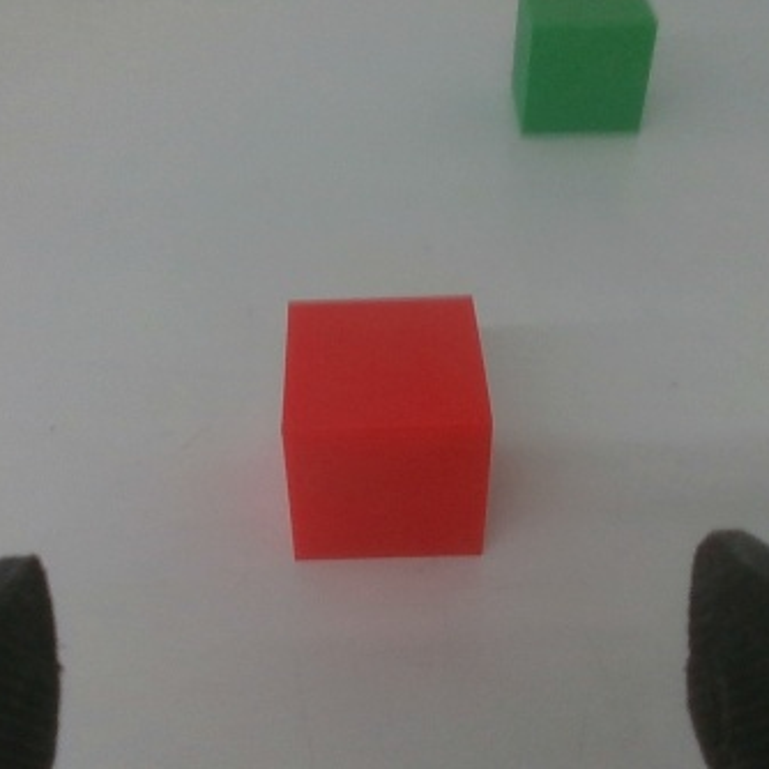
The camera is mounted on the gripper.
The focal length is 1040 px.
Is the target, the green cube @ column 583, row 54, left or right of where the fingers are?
Right.
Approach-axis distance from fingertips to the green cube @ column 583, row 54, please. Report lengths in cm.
34.4 centimeters.
